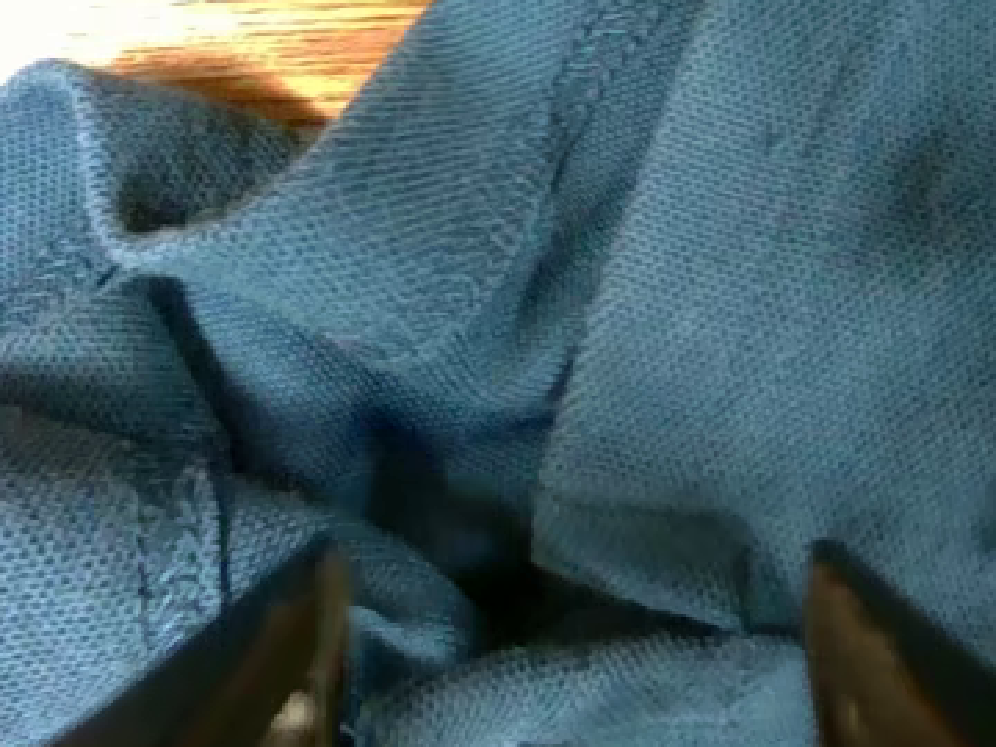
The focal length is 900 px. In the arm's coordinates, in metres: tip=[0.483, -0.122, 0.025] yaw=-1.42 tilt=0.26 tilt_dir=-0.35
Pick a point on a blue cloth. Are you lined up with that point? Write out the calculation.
Blue cloth: pixel (867, 211)
Going straight down, the gripper lands at: (562, 535)
Gap right in the picture: about 0.035 m
Gap up in the picture: about 0.038 m
Picture right, in the arm's axes = (cos(yaw), sin(yaw)) = (cos(-1.42), sin(-1.42)) = (0.150, -0.989)
Picture up, in the arm's axes = (-sin(yaw), cos(yaw)) = (0.989, 0.150)
Move = gap right * picture right + gap up * picture up = 0.035 * (0.150, -0.989) + 0.038 * (0.989, 0.150) = (0.043, -0.029) m
Target = tip + move = (0.483, -0.122) + (0.043, -0.029) = (0.526, -0.151) m
Length of the move = sqrt(0.043^2 + (-0.029)^2) = 0.052 m
Lined up (within 0.02 m)? 0.052 >= 0.02, so no
